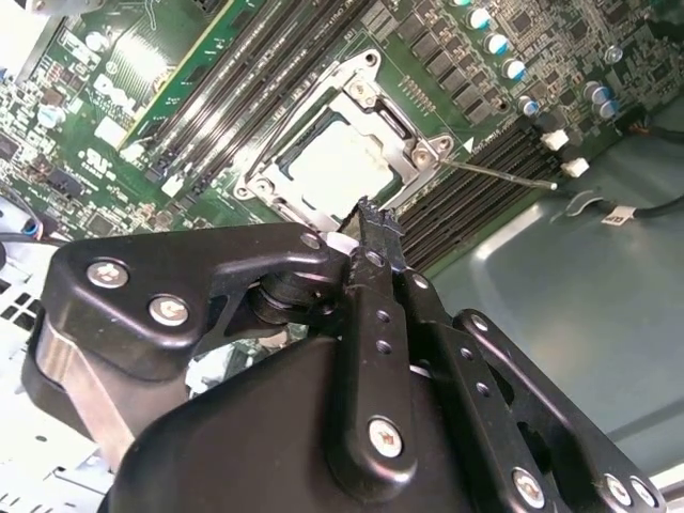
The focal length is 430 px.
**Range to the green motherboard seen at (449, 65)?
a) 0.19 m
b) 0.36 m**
a

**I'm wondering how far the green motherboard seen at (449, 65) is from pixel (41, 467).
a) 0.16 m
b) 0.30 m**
b

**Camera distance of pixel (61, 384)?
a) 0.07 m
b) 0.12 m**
a

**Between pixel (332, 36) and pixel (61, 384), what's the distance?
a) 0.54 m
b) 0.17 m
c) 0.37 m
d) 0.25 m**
b

